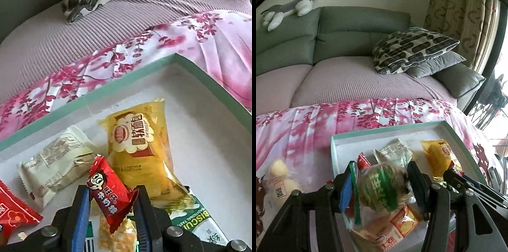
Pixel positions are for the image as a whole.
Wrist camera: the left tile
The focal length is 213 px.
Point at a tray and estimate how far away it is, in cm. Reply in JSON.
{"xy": [234, 105], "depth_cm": 16.4}
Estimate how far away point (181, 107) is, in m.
0.212
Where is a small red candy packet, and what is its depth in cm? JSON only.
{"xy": [109, 196], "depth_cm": 11.1}
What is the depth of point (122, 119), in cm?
16.4
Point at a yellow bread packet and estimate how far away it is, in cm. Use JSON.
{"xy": [140, 148], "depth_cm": 13.7}
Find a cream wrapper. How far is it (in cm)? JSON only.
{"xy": [57, 165], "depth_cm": 19.8}
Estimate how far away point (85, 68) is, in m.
0.322
